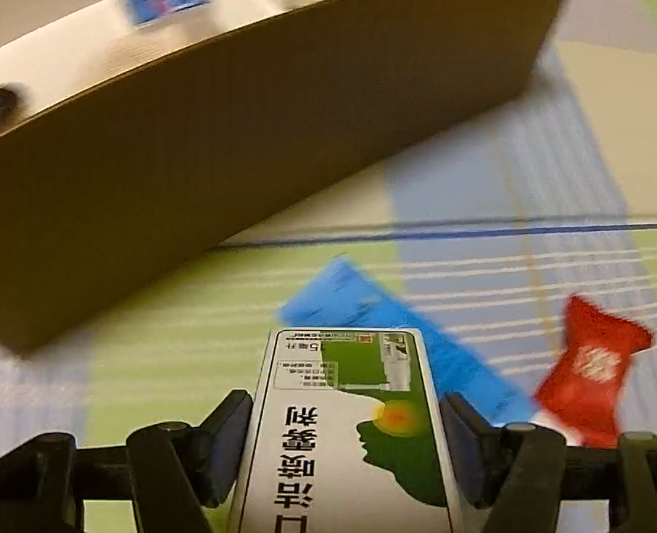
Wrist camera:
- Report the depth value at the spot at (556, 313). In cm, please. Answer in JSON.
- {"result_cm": 25.0}
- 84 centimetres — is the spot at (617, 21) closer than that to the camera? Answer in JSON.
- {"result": true}
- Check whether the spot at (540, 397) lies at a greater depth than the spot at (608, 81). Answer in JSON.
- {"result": false}
